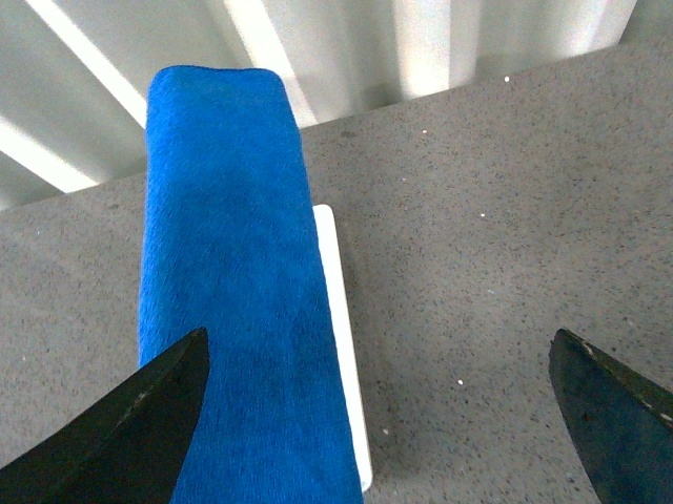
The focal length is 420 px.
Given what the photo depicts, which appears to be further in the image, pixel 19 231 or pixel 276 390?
pixel 19 231

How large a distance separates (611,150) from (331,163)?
0.862 feet

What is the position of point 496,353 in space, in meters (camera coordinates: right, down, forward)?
(0.122, 0.072, 0.317)

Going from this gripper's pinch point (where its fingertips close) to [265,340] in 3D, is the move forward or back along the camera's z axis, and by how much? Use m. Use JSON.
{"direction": "forward", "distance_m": 0.116}

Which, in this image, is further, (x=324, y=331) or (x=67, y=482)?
(x=324, y=331)

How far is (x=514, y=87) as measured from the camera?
0.435m

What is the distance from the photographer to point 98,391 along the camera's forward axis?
0.386 m

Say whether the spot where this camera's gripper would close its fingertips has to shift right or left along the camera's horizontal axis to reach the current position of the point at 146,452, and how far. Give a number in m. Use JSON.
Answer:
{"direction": "left", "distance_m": 0.043}

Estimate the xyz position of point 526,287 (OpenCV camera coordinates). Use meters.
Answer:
(0.152, 0.023, 0.335)

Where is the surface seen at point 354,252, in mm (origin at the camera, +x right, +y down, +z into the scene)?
(17, -6, 388)

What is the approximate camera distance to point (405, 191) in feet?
1.332

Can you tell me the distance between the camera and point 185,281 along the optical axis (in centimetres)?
21.7

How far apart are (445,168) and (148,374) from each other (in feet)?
1.224

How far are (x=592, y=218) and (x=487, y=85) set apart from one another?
0.188 metres

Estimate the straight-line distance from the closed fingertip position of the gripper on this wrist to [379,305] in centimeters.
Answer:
25.8

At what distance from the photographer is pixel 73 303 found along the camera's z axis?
44.3 centimetres

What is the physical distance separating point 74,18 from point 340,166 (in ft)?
0.845

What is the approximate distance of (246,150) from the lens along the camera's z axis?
0.276 metres

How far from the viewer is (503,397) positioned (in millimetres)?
302

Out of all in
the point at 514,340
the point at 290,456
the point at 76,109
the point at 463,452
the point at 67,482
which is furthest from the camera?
the point at 76,109

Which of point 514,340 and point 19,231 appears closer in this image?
point 514,340

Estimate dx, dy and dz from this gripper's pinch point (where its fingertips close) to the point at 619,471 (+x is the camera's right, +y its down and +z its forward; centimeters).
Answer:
(4.5, 1.9, -2.3)

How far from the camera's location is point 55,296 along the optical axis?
1.489 feet

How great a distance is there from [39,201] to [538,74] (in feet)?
2.083

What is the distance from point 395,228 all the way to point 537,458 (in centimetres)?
21.2

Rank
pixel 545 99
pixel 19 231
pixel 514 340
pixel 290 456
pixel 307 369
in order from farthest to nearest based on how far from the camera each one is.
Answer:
pixel 19 231 → pixel 545 99 → pixel 514 340 → pixel 307 369 → pixel 290 456

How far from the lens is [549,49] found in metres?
0.459
